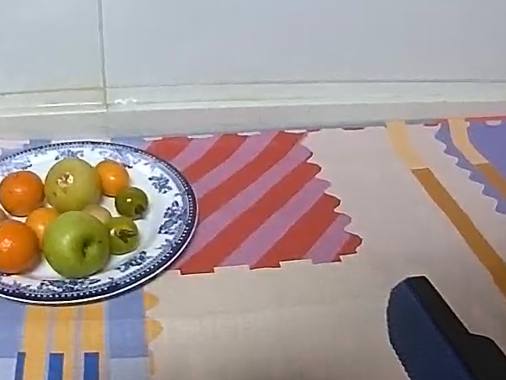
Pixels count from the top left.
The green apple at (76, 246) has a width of 5 cm.
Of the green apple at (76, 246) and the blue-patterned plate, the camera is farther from the blue-patterned plate.
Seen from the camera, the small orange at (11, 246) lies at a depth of 35 cm.
